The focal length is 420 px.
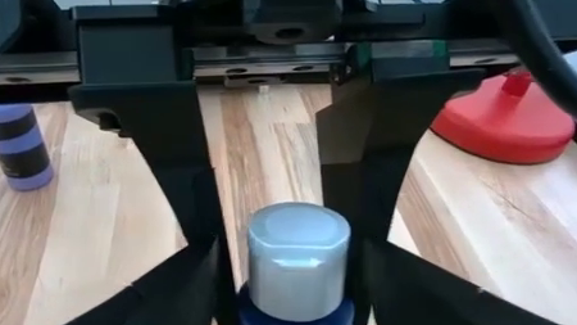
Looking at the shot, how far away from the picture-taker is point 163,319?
62 millimetres

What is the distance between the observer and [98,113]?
3.88 inches

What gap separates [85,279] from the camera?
255mm

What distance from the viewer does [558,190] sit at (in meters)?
0.384

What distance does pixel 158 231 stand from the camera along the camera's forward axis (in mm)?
292

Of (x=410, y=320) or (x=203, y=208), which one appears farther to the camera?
(x=203, y=208)

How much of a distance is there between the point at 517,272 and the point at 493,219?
0.171ft

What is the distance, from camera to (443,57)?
0.377 ft

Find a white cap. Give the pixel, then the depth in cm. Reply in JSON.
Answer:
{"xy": [299, 251], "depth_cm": 10.4}

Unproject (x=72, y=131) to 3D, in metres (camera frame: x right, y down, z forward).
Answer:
(-0.197, -0.028, 0.367)

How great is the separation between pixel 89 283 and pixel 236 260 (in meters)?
0.096

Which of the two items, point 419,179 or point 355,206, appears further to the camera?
point 419,179

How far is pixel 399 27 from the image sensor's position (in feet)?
0.393

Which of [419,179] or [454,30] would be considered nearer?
[454,30]

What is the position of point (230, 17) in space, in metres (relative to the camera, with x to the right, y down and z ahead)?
(-0.015, -0.036, 0.106)

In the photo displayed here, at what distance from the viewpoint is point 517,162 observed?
0.404 metres

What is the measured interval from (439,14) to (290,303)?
0.091 metres

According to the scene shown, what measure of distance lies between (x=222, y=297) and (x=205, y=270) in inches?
1.24
